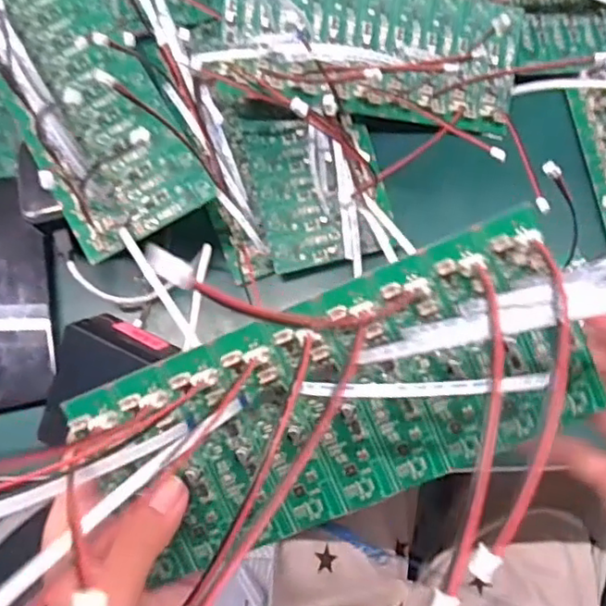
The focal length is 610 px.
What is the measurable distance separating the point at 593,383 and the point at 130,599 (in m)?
0.19

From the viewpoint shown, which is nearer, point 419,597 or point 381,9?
point 381,9

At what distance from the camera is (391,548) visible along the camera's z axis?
0.53 m

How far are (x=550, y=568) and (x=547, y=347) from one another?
35.1 centimetres

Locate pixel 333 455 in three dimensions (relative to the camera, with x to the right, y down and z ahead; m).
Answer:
(0.012, 0.060, 0.238)

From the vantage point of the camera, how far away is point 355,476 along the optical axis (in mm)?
237

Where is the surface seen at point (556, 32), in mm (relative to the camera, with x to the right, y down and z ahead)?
(179, -191, 418)

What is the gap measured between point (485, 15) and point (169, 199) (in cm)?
24.3

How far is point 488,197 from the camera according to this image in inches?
16.64

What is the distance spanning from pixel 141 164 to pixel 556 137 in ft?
0.91

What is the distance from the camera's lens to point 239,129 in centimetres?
42.7

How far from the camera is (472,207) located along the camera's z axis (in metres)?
0.43

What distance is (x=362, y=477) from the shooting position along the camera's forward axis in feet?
0.78

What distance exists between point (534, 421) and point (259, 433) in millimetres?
107

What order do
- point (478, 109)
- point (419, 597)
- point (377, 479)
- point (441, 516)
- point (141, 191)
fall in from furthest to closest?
point (441, 516)
point (419, 597)
point (478, 109)
point (141, 191)
point (377, 479)

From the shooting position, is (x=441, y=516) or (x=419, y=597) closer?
(x=419, y=597)

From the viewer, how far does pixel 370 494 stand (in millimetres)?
237

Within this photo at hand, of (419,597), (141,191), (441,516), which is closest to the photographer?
(141,191)

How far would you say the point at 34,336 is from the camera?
406 mm

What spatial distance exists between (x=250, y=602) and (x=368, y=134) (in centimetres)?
35.1

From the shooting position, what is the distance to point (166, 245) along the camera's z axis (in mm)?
415

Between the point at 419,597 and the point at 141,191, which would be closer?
the point at 141,191

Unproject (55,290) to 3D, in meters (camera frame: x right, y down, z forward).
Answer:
(-0.161, -0.008, 0.413)
